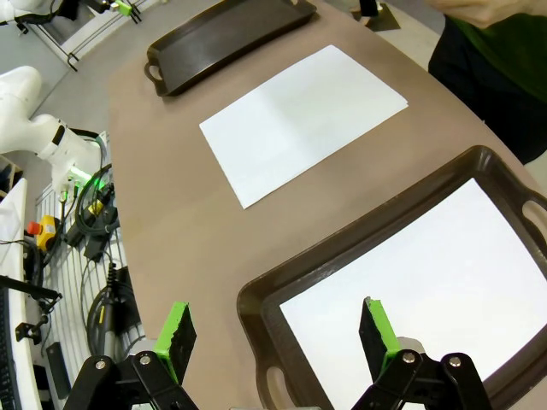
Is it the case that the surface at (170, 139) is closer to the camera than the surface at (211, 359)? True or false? false
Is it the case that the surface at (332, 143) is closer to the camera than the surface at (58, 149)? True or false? true
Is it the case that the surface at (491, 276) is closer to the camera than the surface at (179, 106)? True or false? true
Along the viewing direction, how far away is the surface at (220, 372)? I'd estimate 14.0 in.
